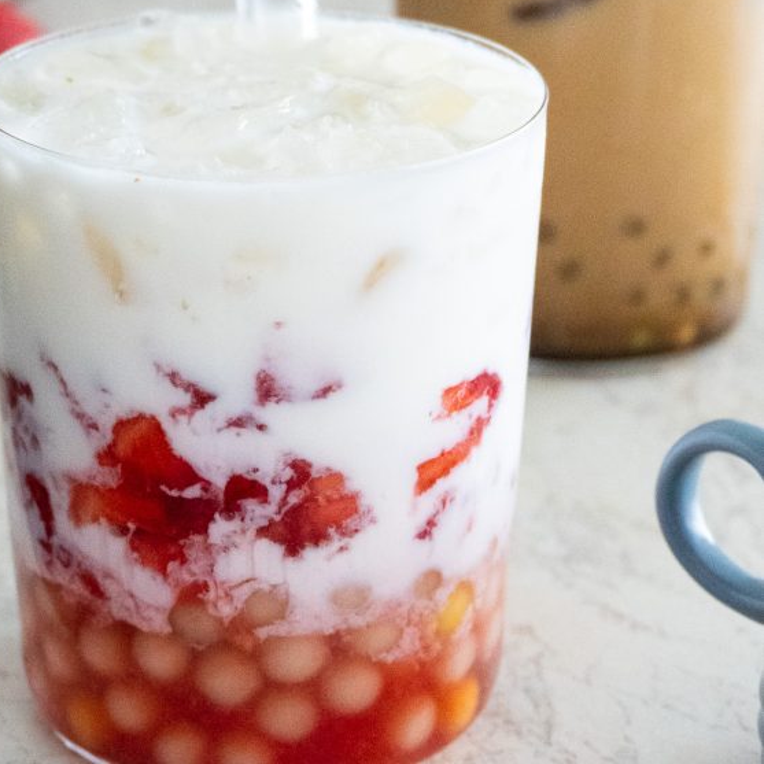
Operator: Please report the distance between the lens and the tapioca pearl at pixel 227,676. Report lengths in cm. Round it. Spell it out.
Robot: Thirty-three centimetres.
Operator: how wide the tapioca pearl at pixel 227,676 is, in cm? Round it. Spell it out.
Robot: One centimetre.
